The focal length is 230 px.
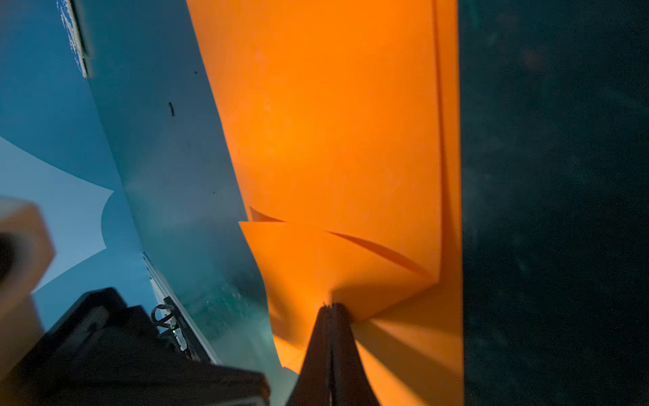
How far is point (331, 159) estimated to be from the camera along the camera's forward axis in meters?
0.07

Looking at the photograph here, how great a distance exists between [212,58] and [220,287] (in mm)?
171

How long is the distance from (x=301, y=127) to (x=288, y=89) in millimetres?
12

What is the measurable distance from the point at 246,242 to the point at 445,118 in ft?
0.41

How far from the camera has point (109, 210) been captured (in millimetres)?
524

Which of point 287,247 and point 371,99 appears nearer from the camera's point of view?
point 371,99

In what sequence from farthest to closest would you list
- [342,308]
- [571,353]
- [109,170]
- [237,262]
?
1. [109,170]
2. [237,262]
3. [342,308]
4. [571,353]

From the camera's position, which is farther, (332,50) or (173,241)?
(173,241)

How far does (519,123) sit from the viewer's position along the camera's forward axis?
44mm

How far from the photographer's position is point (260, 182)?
0.11 meters

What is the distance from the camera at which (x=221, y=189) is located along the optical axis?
0.468 ft

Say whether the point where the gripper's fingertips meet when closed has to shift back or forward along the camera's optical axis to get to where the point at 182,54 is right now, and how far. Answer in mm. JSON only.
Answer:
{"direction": "forward", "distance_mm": 35}

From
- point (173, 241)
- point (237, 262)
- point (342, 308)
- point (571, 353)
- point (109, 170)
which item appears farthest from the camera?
point (109, 170)

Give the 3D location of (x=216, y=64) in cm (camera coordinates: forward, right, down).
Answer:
(10.3, -5.1, -5.3)

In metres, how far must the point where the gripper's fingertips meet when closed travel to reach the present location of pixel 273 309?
0.06

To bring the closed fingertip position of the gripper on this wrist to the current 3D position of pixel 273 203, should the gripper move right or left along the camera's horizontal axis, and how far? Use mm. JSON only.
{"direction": "left", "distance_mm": 24}

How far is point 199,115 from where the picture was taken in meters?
0.13

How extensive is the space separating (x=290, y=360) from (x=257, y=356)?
61 mm

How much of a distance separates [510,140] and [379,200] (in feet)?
0.11

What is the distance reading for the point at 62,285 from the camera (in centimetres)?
48.7

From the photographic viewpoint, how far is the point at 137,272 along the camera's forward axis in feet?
1.92

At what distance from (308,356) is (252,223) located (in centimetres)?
7.5

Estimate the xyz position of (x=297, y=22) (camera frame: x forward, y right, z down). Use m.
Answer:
(0.067, -0.009, -0.046)

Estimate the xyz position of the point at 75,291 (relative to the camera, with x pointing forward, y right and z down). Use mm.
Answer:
(503, -561, 216)

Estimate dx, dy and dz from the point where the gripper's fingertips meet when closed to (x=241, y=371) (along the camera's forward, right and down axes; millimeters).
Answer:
(7, -38, 26)

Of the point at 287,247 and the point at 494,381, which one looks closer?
the point at 494,381

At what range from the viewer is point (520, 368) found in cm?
5.5
